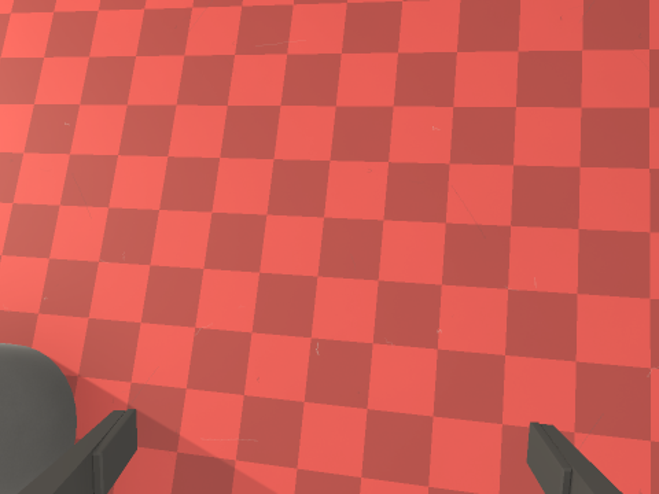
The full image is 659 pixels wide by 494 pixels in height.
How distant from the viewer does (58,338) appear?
297mm

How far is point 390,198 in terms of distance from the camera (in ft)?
0.915

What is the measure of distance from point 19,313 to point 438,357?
0.663ft

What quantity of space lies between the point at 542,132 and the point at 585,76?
3.2 cm

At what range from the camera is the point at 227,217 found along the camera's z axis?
0.293 meters

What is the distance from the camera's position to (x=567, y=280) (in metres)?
0.256

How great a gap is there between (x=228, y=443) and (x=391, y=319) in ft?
0.291

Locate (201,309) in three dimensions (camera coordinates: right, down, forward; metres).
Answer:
(-0.059, 0.029, 0.286)

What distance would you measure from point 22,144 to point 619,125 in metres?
0.291

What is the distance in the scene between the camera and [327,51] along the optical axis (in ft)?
0.991

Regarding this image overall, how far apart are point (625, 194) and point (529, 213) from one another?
0.129ft

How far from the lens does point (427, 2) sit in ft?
0.974

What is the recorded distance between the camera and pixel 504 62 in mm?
282

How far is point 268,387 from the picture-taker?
271 millimetres

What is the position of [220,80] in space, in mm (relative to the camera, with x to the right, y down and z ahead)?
(-54, -83, 311)

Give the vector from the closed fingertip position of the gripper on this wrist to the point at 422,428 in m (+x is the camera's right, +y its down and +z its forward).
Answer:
(0.037, 0.024, 0.088)

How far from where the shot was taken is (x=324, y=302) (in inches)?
10.81

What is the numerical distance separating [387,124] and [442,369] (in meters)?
0.113

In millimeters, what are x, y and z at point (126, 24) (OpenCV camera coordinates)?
(-107, -118, 330)
